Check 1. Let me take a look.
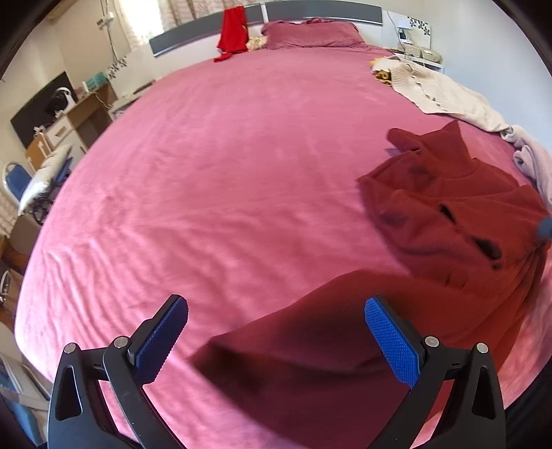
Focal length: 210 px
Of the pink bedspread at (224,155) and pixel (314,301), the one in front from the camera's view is pixel (314,301).
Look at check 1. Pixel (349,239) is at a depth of 8.1 inches.
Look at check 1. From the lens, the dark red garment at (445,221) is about 5.6 inches away.
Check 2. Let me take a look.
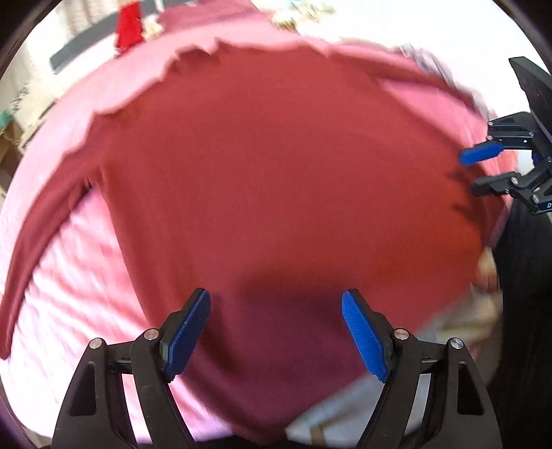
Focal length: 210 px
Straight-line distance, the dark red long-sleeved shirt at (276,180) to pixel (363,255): 3.5 inches.
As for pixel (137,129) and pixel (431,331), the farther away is pixel (137,129).
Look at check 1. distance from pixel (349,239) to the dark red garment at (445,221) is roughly 3.9 inches
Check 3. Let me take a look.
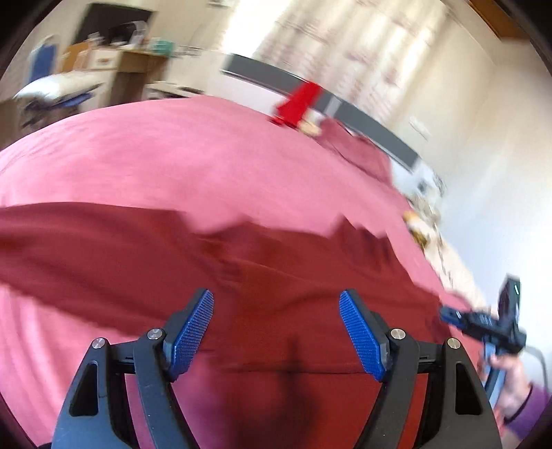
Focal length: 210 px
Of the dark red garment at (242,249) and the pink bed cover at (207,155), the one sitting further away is the pink bed cover.
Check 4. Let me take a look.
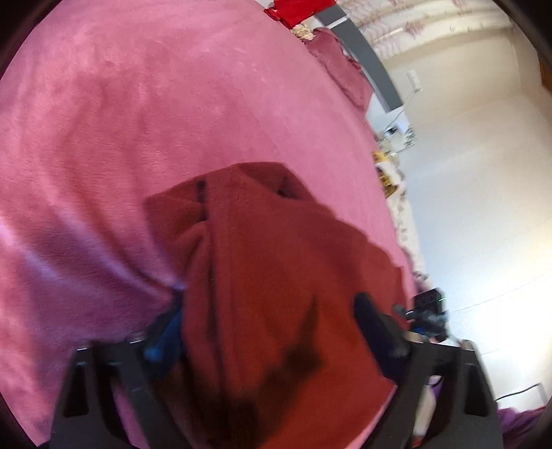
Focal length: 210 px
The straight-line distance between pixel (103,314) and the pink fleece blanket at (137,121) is 4.7 inches.
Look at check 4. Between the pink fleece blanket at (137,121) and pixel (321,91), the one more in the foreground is the pink fleece blanket at (137,121).
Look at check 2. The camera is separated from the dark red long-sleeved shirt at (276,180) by 6.6 inches.
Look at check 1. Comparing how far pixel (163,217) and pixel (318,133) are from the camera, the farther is pixel (318,133).
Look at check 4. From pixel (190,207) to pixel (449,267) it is 71.4 inches.
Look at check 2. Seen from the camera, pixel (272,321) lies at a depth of 5.2 inches.
